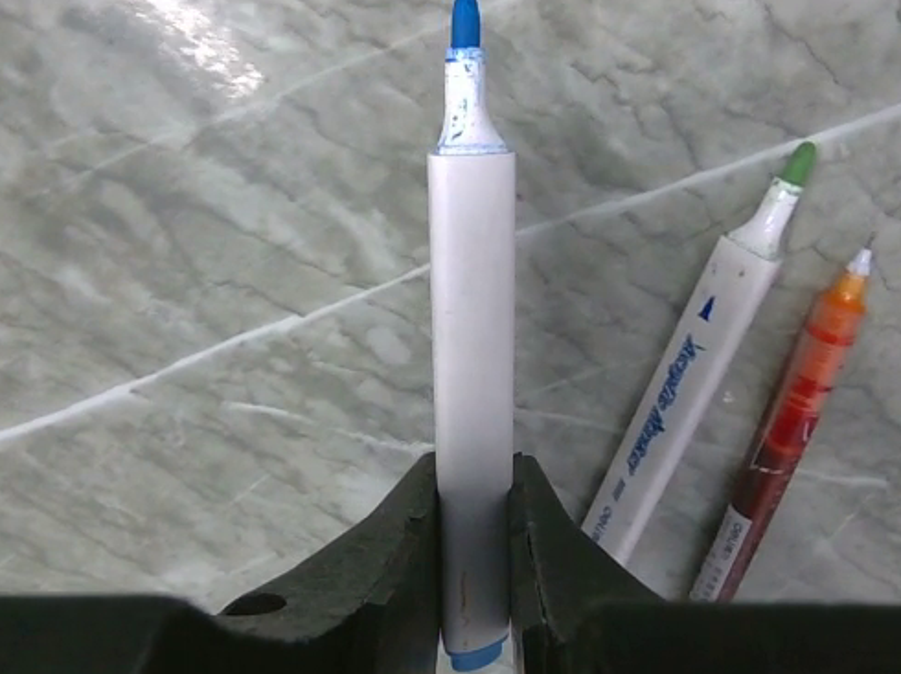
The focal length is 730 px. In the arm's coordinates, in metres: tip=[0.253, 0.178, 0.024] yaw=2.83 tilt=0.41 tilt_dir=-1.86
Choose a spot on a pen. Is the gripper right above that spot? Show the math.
Pen: pixel (789, 421)
Going straight down, the gripper lands at: (480, 435)
Gap right in the image: about 0.066 m
Gap up in the image: about 0.009 m
Image right, in the arm's axes = (cos(yaw), sin(yaw)) = (cos(2.83), sin(2.83)) = (-0.952, 0.307)
Image up, in the arm's axes = (-sin(yaw), cos(yaw)) = (-0.307, -0.952)
Move = gap right * image right + gap up * image up = 0.066 * (-0.952, 0.307) + 0.009 * (-0.307, -0.952) = (-0.066, 0.012) m
Goal = tip + move = (0.253, 0.178) + (-0.066, 0.012) = (0.187, 0.190) m
Length of the move = sqrt((-0.066)^2 + 0.012^2) = 0.067 m
Lined up (within 0.02 m)? 0.067 >= 0.02, so no
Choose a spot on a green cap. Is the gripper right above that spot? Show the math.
Green cap: pixel (802, 160)
Going straight down, the gripper lands at: (480, 435)
Gap right in the image: about 0.058 m
Gap up in the image: about 0.062 m
Image right, in the arm's axes = (cos(yaw), sin(yaw)) = (cos(2.83), sin(2.83)) = (-0.952, 0.307)
Image up, in the arm's axes = (-sin(yaw), cos(yaw)) = (-0.307, -0.952)
Move = gap right * image right + gap up * image up = 0.058 * (-0.952, 0.307) + 0.062 * (-0.307, -0.952) = (-0.074, -0.041) m
Goal = tip + move = (0.253, 0.178) + (-0.074, -0.041) = (0.179, 0.137) m
Length of the move = sqrt((-0.074)^2 + (-0.041)^2) = 0.085 m
Lined up (within 0.02 m)? 0.085 >= 0.02, so no
